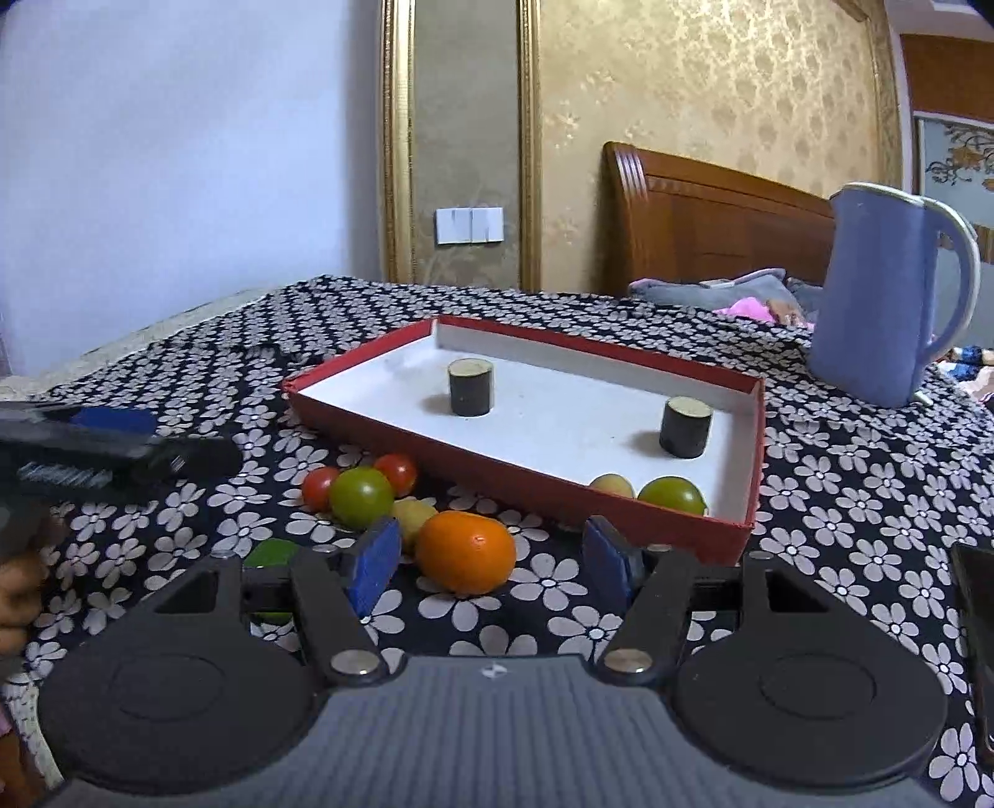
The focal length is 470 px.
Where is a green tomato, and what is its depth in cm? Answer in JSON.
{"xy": [673, 495], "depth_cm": 21.1}
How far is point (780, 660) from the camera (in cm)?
4.9
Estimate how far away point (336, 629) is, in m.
0.063
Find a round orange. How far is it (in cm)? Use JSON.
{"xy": [465, 550], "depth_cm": 18.1}
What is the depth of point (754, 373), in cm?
42.6
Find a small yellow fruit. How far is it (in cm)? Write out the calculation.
Position in the image: (610, 485)
Edges: (593, 480), (632, 487)
Span in the image = sqrt((632 - 593)^2 + (487 - 480)^2) = 40 px
Physical span: about 2.0 cm
Depth = focal length * physical span / span in the image = 470 * 2.0 / 40 = 23.5 cm
